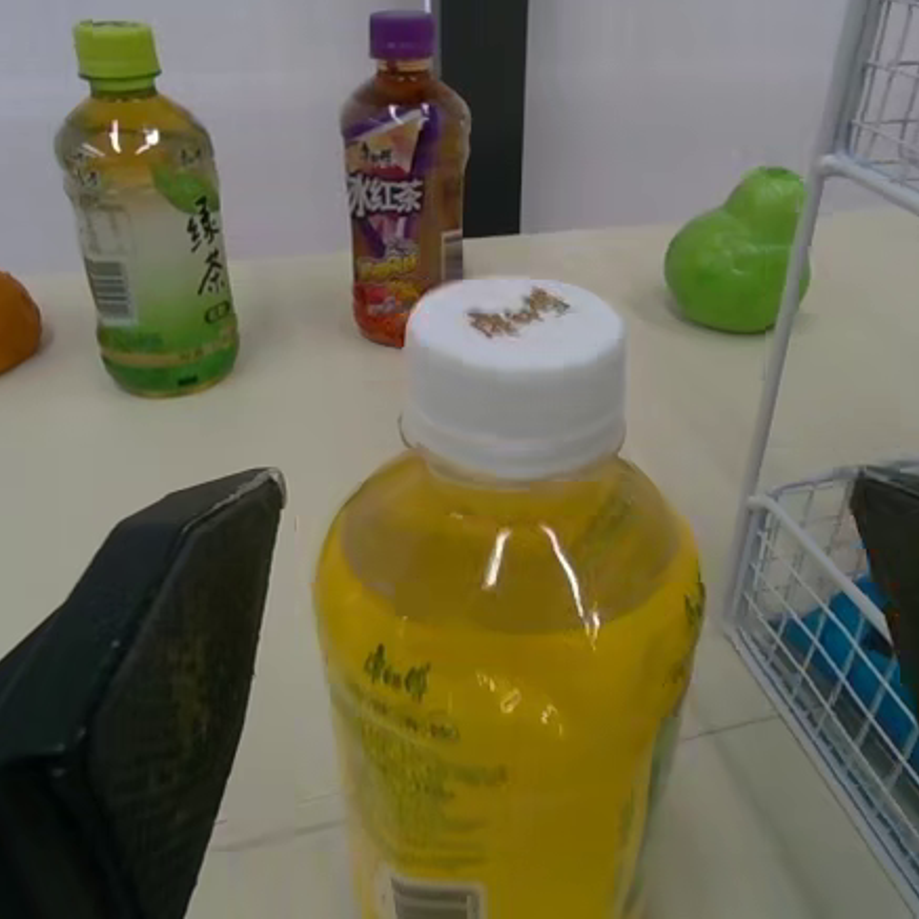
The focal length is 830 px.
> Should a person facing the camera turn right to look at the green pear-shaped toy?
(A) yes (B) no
(B)
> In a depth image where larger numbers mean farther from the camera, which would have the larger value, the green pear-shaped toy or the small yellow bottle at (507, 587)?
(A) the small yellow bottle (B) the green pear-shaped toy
(B)
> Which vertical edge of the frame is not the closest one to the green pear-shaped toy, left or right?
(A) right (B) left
(B)
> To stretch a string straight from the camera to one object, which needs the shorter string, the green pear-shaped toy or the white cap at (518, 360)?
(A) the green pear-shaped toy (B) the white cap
(B)
